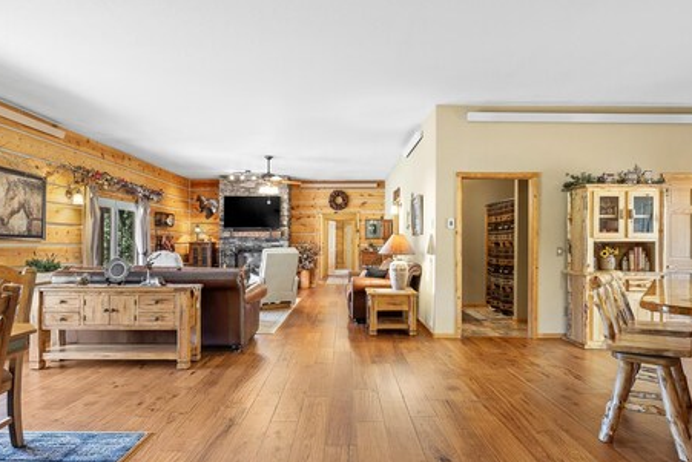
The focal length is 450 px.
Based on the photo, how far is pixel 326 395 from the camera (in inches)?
129

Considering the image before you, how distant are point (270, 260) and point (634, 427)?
18.4 feet

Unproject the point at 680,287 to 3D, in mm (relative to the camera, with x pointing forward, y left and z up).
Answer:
(2850, -2154, -370)

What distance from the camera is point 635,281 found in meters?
4.81

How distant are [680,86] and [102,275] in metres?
6.20

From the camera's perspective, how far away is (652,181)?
497 cm

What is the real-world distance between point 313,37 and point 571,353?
3.95 m

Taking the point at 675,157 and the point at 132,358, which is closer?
the point at 132,358

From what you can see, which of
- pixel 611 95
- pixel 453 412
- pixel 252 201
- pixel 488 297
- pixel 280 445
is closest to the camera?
pixel 280 445

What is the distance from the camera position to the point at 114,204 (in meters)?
8.07

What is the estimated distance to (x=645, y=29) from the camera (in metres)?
3.55

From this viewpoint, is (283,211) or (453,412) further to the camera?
(283,211)

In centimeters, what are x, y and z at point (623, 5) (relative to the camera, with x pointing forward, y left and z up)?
(321, -196, 159)

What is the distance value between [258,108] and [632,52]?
3.94m

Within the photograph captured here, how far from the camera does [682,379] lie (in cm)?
237

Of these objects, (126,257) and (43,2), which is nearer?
(43,2)

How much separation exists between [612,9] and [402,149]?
4.73 m

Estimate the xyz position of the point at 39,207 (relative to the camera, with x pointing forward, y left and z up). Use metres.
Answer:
(5.96, 4.09, 0.30)

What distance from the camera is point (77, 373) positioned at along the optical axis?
386 centimetres

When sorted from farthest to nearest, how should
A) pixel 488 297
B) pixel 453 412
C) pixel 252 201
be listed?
pixel 252 201
pixel 488 297
pixel 453 412

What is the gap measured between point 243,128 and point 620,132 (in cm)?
495

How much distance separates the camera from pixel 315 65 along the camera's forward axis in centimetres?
425

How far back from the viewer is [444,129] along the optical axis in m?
5.41
